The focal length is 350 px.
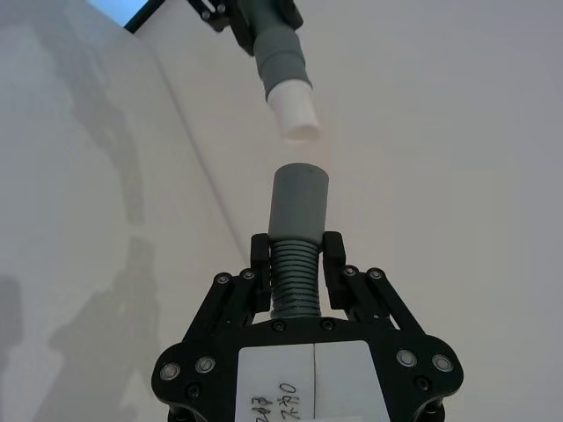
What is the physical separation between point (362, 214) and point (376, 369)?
16.70 inches

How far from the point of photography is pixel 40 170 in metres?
0.324

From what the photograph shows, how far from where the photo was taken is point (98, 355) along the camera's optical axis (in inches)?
10.57

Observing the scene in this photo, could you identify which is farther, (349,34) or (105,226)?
(349,34)

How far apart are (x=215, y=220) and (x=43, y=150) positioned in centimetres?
23.6

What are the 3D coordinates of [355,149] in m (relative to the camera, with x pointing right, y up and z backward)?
(0.113, 0.095, -0.536)

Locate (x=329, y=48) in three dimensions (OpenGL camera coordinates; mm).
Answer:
(78, 275, -582)

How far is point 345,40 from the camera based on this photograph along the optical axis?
1.884 ft

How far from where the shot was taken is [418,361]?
4.18 inches

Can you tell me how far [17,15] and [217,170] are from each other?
0.336m

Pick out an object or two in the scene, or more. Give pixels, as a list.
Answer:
- wide dark grey round cuff (299, 200)

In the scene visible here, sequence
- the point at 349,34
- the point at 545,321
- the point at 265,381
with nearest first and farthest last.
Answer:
1. the point at 265,381
2. the point at 545,321
3. the point at 349,34

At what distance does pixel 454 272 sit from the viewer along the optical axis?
1.503 feet

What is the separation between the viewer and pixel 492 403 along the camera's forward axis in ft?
1.369

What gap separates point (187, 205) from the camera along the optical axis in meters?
0.479

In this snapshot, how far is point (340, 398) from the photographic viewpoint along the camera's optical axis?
98mm

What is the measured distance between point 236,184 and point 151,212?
0.706 feet

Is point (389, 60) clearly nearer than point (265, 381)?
No
